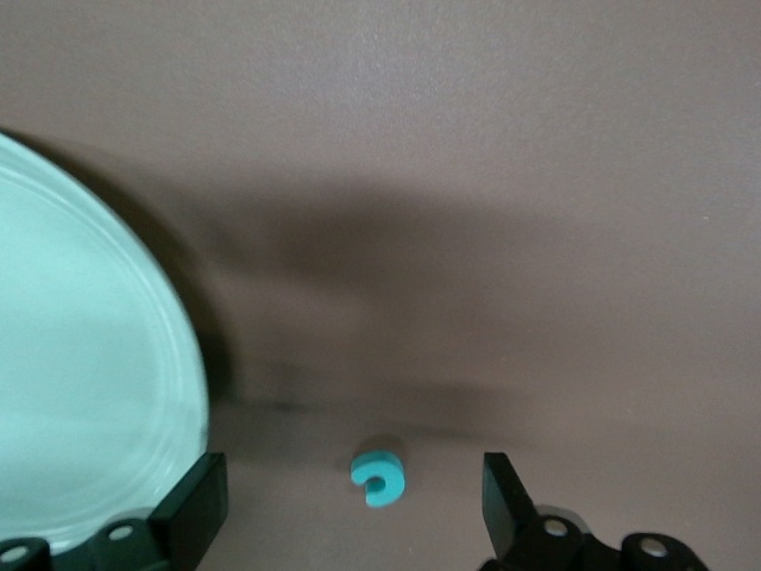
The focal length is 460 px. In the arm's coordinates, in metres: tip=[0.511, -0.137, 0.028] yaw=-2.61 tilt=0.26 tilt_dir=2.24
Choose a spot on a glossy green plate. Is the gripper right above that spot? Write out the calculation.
Glossy green plate: at (85, 393)
Where the gripper would land: (356, 406)
Error right in the image ≈ -0.110 m
Error up in the image ≈ 0.014 m
Image right, in the arm's axes = (cos(yaw), sin(yaw)) = (cos(-2.61), sin(-2.61)) = (-0.862, -0.507)
Image up, in the arm's axes = (-sin(yaw), cos(yaw)) = (0.507, -0.862)
Move = error right × image right + error up × image up = -0.110 × (-0.862, -0.507) + 0.014 × (0.507, -0.862) = (0.102, 0.044) m
Target = tip + move = (0.511, -0.137) + (0.102, 0.044) = (0.613, -0.093) m
Length of the move = √(0.102² + 0.044²) = 0.111 m
Lined up (within 0.02 m)? 0.111 ≥ 0.02, so no
